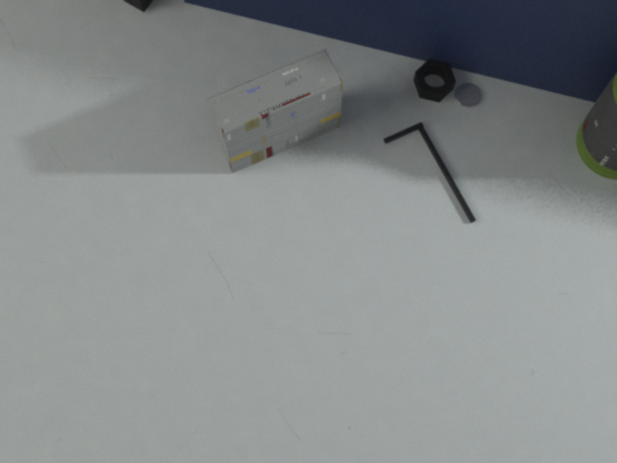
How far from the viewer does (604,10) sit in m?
0.543

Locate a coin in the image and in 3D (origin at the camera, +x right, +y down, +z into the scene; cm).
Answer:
[468, 95], at (11.5, -9.8, 64.7)

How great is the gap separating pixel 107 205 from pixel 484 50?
283mm

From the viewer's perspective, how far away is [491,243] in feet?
2.020

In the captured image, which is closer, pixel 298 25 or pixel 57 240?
pixel 57 240

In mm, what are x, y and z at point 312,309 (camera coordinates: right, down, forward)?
(3, 52, 602)

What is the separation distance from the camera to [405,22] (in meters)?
0.616

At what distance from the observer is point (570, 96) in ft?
2.126

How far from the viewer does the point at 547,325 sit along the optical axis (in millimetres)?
599

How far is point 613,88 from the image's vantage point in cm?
55.9

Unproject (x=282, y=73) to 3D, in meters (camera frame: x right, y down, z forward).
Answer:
(-0.017, -0.101, 0.576)

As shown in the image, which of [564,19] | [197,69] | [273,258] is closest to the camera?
[564,19]

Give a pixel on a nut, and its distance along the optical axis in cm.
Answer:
(437, 70), 64.8 cm

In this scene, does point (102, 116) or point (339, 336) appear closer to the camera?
point (339, 336)

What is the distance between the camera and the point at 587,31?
56.8cm

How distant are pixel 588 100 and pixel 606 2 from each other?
4.80 inches

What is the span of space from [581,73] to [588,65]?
0.47 inches

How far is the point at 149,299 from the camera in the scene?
0.605m

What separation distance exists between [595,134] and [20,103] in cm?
40.3
